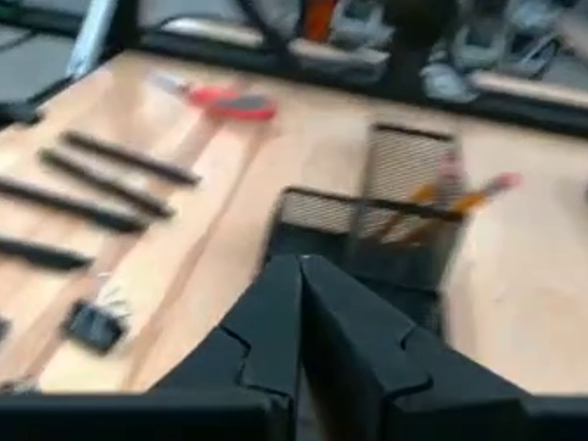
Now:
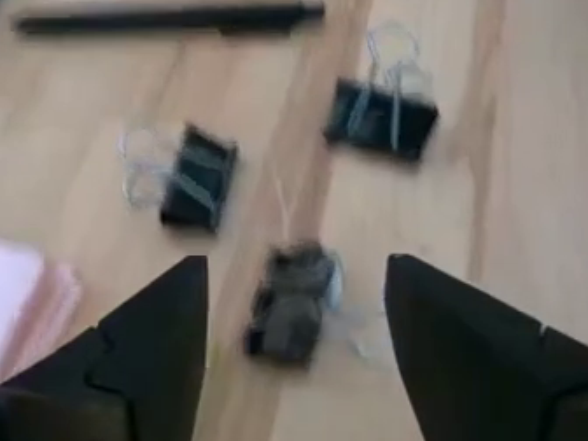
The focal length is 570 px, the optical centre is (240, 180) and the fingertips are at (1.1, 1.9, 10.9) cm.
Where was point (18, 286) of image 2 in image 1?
out of view
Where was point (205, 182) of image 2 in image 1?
out of view
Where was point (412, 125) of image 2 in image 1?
[108, 332]
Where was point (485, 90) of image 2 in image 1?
[158, 324]
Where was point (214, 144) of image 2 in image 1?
out of view
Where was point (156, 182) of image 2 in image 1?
out of view
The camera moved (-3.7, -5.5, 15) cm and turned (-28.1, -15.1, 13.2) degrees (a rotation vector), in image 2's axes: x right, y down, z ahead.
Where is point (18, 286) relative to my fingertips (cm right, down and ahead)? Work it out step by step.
Match in image 1: out of view, so can't triangulate
Estimated depth ≈ 17.3 cm
Right of the camera = (x − centre x) × depth ÷ focal length = (18 − 240) × 17.3 ÷ 570 = -6.7 cm
Down from the camera = (y − centre y) × depth ÷ focal length = (286 − 180) × 17.3 ÷ 570 = 3.2 cm
Offset = (right, down, depth) − fingertips = (-6.7, 3.2, 17.3) − (1.1, 1.9, 10.9) = (-7.8, 1.3, 6.4) cm
Would closing now pinch that exact spot? no
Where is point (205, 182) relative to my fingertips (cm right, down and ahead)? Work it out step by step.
Match in image 1: out of view, so can't triangulate
Estimated depth ≈ 18.4 cm
Right of the camera = (x − centre x) × depth ÷ focal length = (205 − 240) × 18.4 ÷ 570 = -1.1 cm
Down from the camera = (y − centre y) × depth ÷ focal length = (182 − 180) × 18.4 ÷ 570 = 0.1 cm
Offset = (right, down, depth) − fingertips = (-1.1, 0.1, 18.4) − (1.1, 1.9, 10.9) = (-2.2, -1.8, 7.5) cm
Would closing now pinch that exact spot? no
